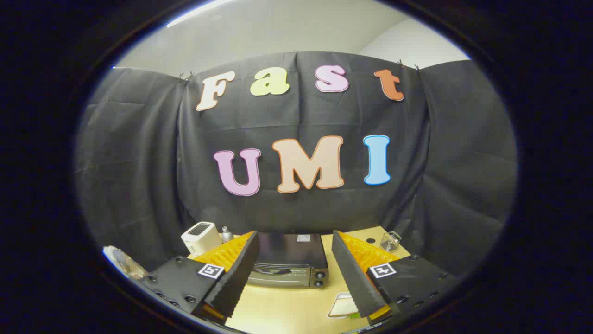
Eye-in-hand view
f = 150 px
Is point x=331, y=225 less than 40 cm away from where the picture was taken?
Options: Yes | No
No
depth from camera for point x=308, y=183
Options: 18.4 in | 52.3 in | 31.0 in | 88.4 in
31.0 in
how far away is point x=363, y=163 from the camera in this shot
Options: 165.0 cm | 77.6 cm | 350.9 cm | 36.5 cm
77.6 cm
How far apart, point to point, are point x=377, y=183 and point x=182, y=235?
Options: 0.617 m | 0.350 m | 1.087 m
1.087 m
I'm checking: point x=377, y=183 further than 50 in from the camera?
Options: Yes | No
No
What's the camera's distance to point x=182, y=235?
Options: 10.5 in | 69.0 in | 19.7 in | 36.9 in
19.7 in
